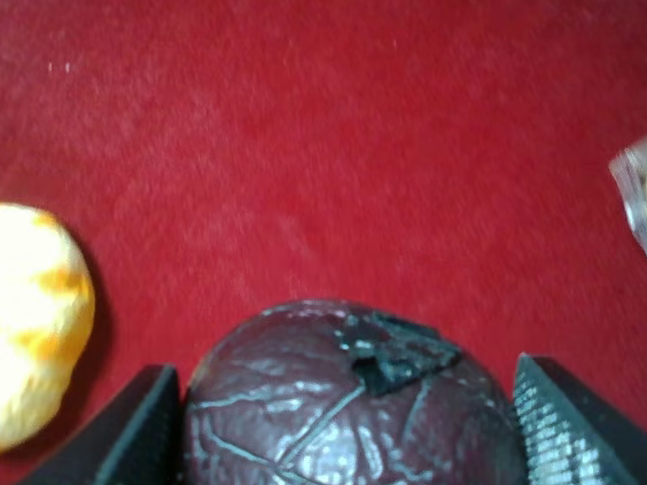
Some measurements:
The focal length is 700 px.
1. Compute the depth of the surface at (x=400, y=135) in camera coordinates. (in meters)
Looks like 0.308 m.
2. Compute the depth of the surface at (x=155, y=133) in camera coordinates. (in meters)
Looks like 0.322 m.
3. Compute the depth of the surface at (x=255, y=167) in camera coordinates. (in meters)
Looks like 0.316 m.
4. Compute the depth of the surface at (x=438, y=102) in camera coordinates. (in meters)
Looks like 0.306 m.
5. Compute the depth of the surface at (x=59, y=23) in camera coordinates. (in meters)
Looks like 0.327 m.
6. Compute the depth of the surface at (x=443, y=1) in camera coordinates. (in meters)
Looks like 0.305 m.
